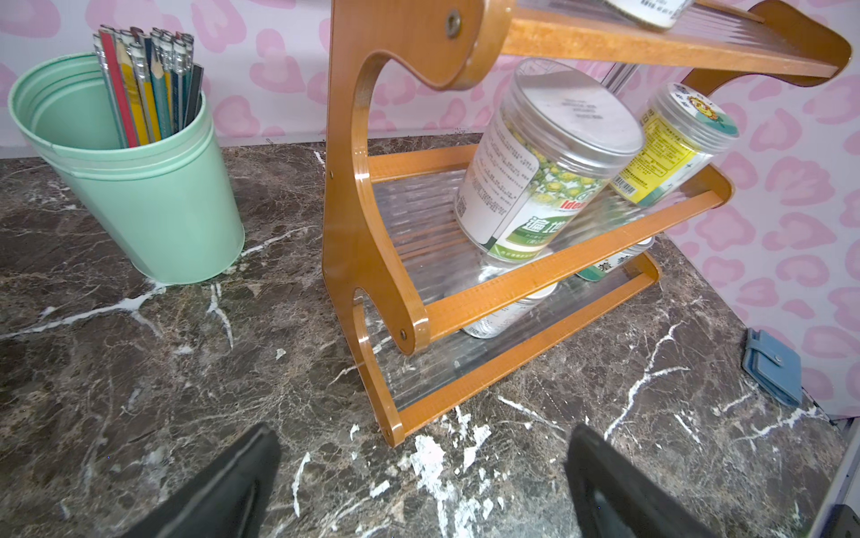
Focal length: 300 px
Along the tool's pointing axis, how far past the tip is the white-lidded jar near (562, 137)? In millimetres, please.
The white-lidded jar near (562, 137) is 105 millimetres ahead.
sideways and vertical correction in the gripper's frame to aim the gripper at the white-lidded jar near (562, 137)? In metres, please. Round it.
Shift 0.07 metres right and 0.07 metres up.
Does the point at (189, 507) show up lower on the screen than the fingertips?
Yes.
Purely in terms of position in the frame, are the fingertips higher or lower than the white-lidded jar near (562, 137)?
The fingertips are lower in the frame.
